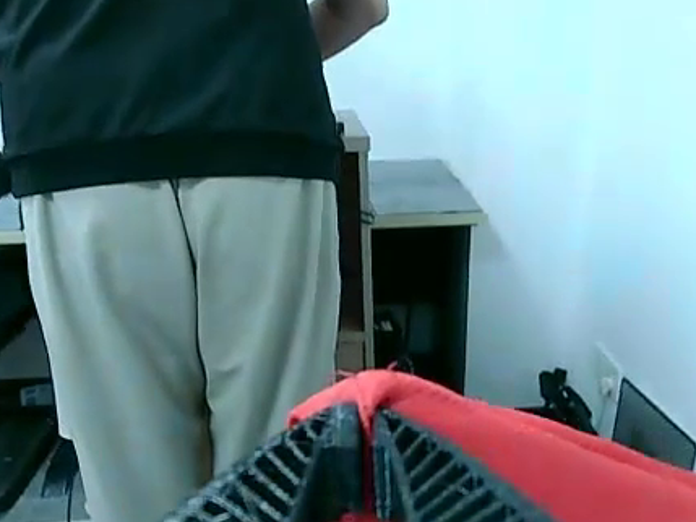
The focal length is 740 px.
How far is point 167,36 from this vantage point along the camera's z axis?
0.69 m

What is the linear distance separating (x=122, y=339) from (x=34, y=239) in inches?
5.02

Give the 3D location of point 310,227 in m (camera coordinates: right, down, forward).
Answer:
(-0.039, -0.034, 0.772)

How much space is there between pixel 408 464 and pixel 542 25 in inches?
54.73

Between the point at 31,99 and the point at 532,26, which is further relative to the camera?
the point at 532,26

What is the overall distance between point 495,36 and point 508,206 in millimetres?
328

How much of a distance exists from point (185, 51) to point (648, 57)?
770mm

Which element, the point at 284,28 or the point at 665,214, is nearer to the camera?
the point at 284,28

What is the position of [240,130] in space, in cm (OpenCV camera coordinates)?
(-10.1, -12.4, 71.7)

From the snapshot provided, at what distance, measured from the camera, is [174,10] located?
0.69m

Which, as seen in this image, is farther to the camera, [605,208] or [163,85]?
[605,208]

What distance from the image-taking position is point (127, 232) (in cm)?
72.6

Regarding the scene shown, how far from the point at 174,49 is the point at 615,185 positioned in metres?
0.84

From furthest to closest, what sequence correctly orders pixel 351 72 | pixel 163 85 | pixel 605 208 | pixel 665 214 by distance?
pixel 351 72 → pixel 605 208 → pixel 665 214 → pixel 163 85

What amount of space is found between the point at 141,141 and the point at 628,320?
886mm

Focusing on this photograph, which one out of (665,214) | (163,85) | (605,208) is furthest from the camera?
(605,208)

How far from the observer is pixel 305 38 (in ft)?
2.50

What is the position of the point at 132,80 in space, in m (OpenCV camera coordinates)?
(-0.196, -0.164, 0.696)

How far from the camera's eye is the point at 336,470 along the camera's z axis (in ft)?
0.39

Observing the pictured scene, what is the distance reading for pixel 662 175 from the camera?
112.2cm

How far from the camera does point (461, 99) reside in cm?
146.6

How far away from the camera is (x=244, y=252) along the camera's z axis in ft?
2.45

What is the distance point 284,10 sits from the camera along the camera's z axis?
736mm
